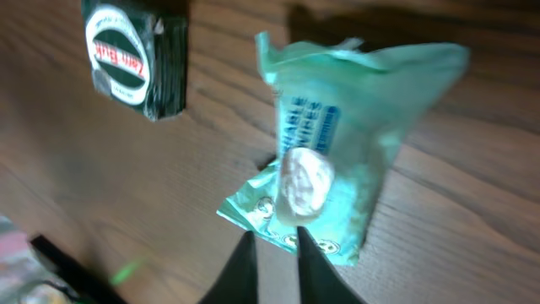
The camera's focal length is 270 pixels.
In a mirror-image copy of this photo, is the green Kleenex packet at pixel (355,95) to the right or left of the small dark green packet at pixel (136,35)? left
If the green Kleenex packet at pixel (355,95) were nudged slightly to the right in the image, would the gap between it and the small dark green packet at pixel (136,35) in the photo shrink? no
